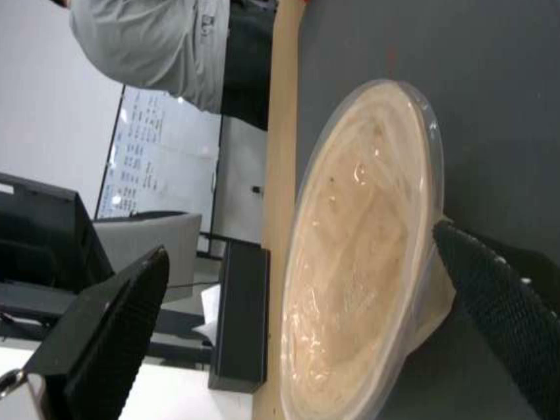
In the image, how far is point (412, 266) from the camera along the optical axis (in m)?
0.14

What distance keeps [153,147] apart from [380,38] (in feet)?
10.22

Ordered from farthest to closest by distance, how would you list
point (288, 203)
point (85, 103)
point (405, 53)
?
point (85, 103) → point (288, 203) → point (405, 53)

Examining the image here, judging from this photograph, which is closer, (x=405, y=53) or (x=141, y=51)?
(x=405, y=53)

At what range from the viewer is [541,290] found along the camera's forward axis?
0.254ft

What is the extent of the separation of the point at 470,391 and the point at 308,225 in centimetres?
14.2

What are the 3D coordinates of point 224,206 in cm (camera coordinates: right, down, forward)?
(-53.9, -2.9, 313.6)

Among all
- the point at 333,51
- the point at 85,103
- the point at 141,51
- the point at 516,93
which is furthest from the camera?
the point at 85,103

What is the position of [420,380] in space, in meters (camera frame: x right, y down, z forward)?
(0.092, 0.084, 0.210)

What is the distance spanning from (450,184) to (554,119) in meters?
0.06

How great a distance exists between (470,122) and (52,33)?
3.95 metres

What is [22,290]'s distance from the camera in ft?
2.42

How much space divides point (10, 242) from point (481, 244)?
92.2 centimetres

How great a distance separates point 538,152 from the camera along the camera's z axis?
15.2 cm

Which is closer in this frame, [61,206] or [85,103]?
[61,206]

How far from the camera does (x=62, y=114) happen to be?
114.96 inches

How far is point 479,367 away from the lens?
0.555 feet

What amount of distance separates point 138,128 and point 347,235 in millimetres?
3253

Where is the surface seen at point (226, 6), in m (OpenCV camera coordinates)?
(-0.206, -0.598, 1.253)

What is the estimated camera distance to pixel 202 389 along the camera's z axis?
0.66 meters

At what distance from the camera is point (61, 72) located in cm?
302.5

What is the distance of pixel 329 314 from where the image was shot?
26.7 centimetres

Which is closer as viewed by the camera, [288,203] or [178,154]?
[288,203]
